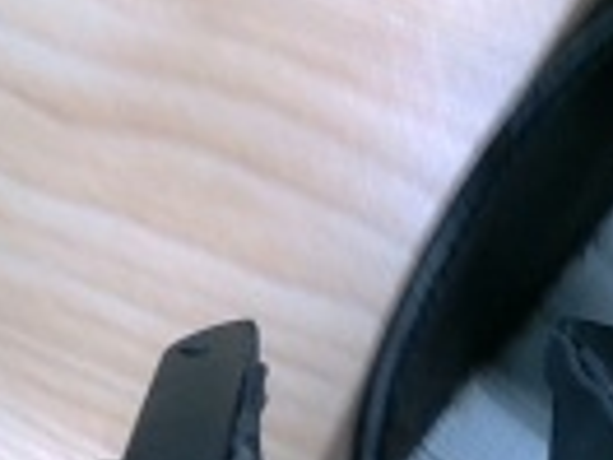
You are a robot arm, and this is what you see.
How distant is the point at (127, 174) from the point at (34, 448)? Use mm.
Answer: 57 mm
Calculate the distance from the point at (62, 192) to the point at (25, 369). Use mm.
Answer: 36 mm
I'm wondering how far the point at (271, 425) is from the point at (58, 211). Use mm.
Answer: 61 mm
